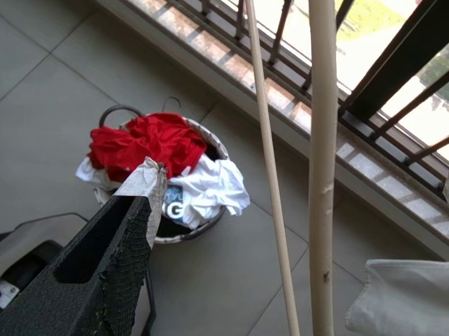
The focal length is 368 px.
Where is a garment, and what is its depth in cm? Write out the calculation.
Location: (146, 142)
Edges: (90, 151), (206, 142)
Apparent size = sqrt((206 - 90)^2 + (151 - 142)^2) = 116 px
True size ≈ 29.4 cm
Distance = focal length * true size / apparent size = 368 * 29.4 / 116 = 93.3 cm
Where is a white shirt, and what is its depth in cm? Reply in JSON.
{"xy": [208, 191], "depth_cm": 97.8}
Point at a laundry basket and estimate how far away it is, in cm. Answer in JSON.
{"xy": [218, 144], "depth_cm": 103.1}
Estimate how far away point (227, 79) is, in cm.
117.1
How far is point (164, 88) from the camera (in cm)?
140.0
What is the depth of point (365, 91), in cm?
99.9
